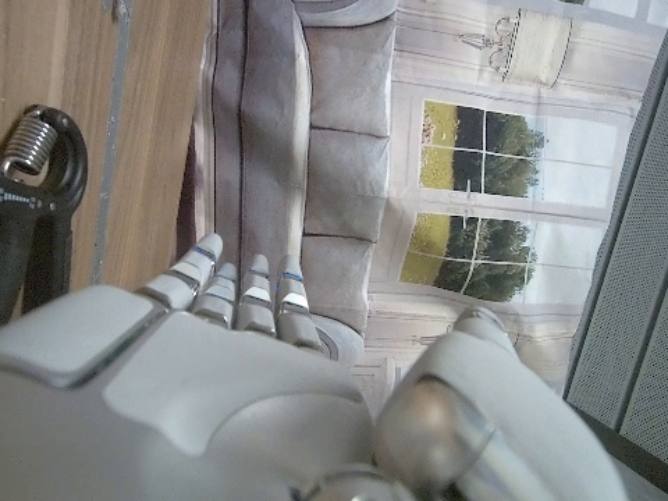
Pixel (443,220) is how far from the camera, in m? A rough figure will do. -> 0.60 meters from the camera.
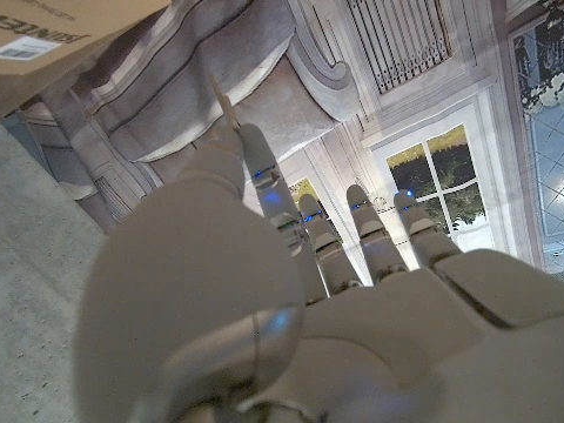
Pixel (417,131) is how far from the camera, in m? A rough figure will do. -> 0.54 meters from the camera.
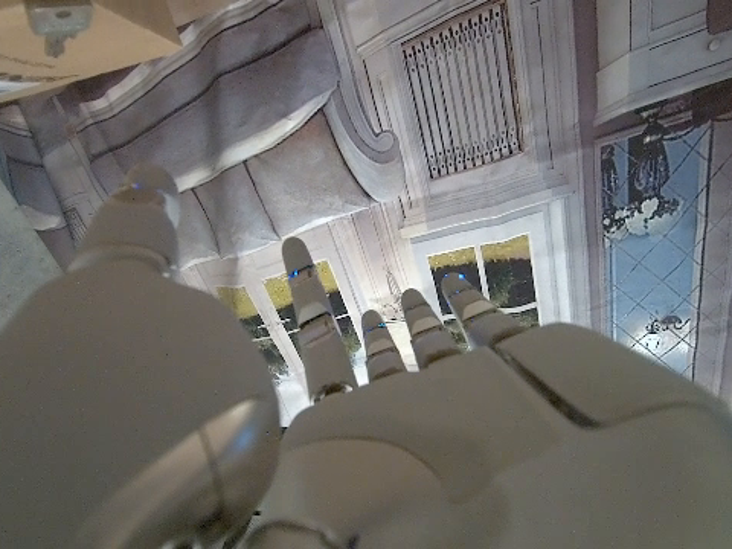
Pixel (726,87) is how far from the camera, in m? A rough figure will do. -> 0.48 meters from the camera.
